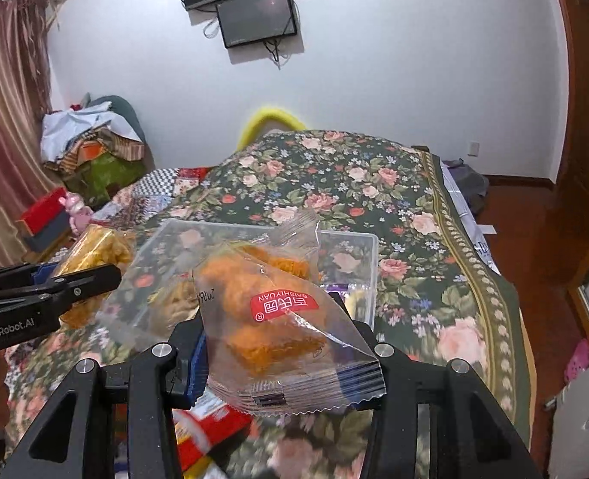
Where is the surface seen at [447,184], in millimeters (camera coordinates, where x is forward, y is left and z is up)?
(536, -358, 124)

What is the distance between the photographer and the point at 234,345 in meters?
0.080

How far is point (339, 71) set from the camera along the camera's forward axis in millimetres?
1195

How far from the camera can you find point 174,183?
973 mm

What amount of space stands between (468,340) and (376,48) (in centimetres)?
142.4

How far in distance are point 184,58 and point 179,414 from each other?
1.658 metres

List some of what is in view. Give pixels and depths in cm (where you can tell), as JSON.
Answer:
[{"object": "orange snack pack", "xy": [269, 316], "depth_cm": 8.0}, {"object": "clear box", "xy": [364, 251]}]

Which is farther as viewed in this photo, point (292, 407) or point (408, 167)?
point (408, 167)

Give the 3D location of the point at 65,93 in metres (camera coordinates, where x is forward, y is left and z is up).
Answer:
(1.260, 1.778, 1.167)

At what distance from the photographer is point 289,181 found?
0.572 m

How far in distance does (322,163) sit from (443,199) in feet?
0.949

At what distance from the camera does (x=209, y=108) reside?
1.386m

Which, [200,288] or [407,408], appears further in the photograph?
[200,288]

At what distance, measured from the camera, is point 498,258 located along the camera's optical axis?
996 mm

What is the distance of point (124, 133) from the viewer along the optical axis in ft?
4.223

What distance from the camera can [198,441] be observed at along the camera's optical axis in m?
0.135

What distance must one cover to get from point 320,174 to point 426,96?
44.66 inches

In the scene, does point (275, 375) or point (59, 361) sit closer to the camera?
point (275, 375)
